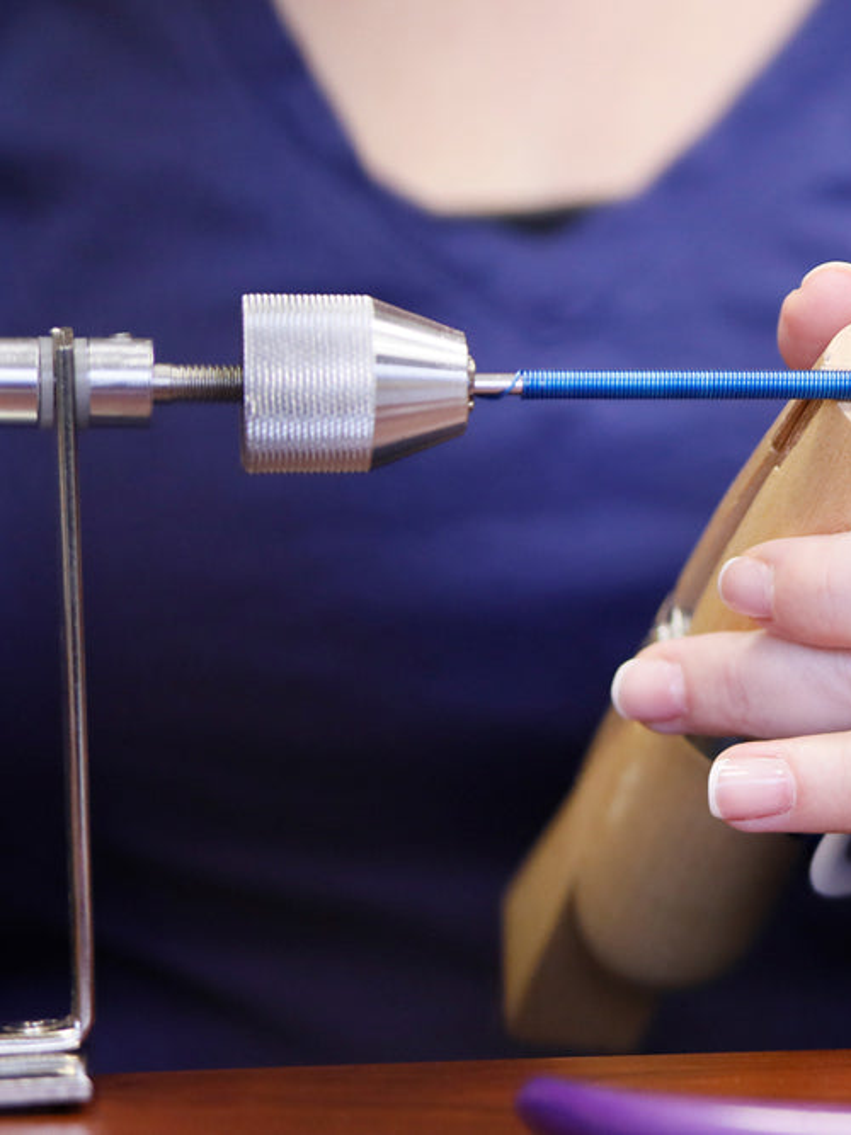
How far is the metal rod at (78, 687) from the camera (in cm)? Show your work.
Edges: (69, 327), (78, 1051)
Physical span ≈ 11.5 cm
Span in pixels = √((78 - 69)² + (1051 - 327)²) = 724 px
Focal length ≈ 3970 px
Depth = focal length · physical span / span in pixels = 3970 · 11.5 / 724 = 63.1 cm
